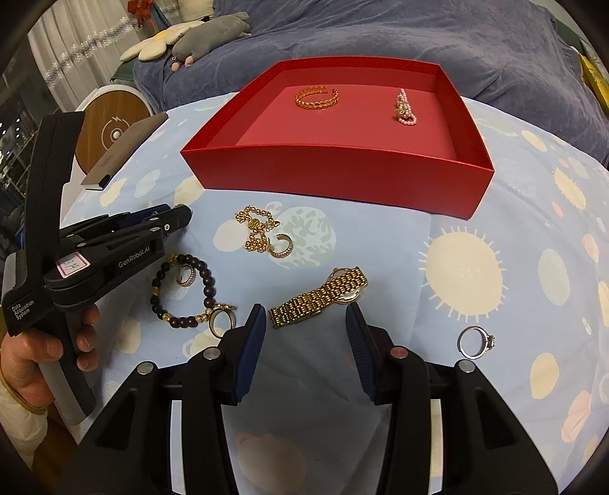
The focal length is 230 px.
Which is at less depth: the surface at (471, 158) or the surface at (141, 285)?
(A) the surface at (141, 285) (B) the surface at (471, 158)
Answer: (B) the surface at (471, 158)
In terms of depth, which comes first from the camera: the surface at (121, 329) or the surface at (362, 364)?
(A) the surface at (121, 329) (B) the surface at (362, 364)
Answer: (B) the surface at (362, 364)
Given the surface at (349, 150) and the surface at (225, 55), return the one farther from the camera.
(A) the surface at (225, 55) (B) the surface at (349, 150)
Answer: (A) the surface at (225, 55)
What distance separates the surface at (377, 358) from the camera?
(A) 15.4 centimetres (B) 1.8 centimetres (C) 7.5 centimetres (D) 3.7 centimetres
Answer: (C) 7.5 centimetres
